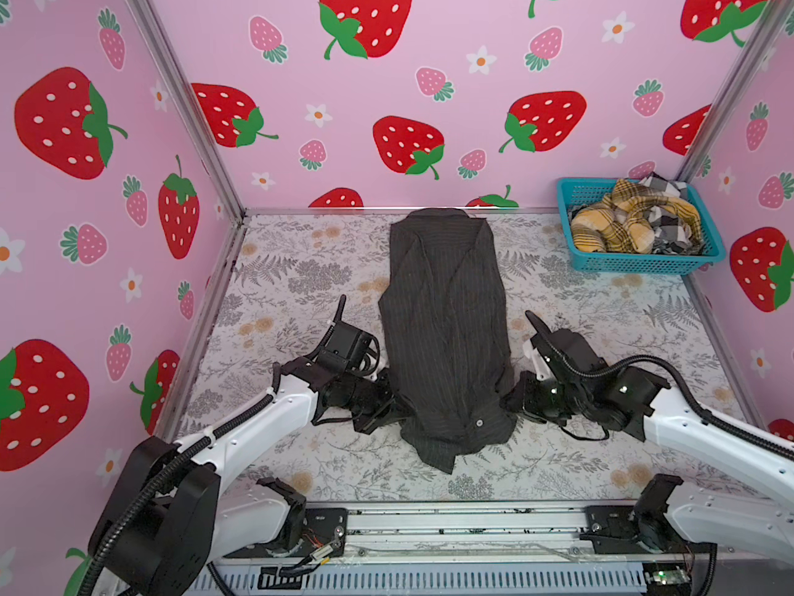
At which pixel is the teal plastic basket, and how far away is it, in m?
(711, 252), 1.042 m
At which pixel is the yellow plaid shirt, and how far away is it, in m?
(653, 212), 1.073 m
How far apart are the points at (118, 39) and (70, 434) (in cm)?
66.7
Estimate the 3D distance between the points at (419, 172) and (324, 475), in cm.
73.4
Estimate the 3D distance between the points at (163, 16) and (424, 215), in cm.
69.8
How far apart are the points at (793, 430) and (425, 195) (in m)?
0.929
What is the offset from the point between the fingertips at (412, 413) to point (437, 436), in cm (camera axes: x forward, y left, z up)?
2.8, -4.6, -5.3
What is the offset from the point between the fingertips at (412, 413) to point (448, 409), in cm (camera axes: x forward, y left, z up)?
5.5, -6.9, -1.1
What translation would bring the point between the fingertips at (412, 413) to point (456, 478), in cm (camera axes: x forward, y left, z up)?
-0.4, -7.9, -11.6
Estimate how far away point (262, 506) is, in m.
0.621
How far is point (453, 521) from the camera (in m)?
0.776
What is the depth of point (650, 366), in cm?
94.9
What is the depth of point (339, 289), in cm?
107.3
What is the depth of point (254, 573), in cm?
72.2
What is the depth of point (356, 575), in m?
0.719
